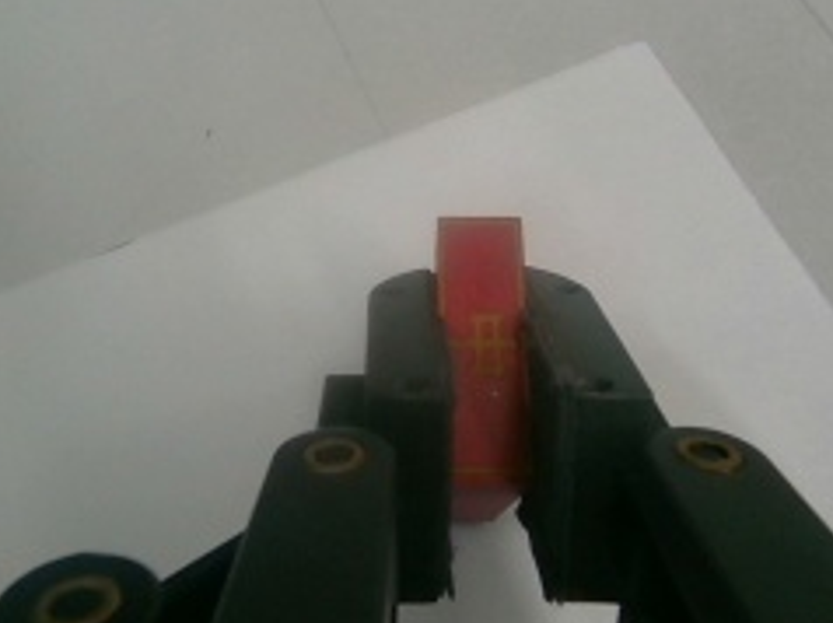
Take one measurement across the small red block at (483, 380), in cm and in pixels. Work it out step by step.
Real size ≈ 3.9 cm
Opposite edges: (479, 217), (488, 515)
Size in pixels = √((488 − 479)² + (515 − 217)²) = 298 px
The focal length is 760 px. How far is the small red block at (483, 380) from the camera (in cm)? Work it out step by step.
Distance from the camera = focal length × real size ÷ size in pixels = 760 × 3.9 ÷ 298 = 9.9 cm
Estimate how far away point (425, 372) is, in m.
0.08
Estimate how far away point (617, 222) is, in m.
0.14
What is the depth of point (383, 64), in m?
0.16
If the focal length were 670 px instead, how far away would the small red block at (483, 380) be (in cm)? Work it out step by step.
Distance from the camera = focal length × real size ÷ size in pixels = 670 × 3.9 ÷ 298 = 8.8 cm
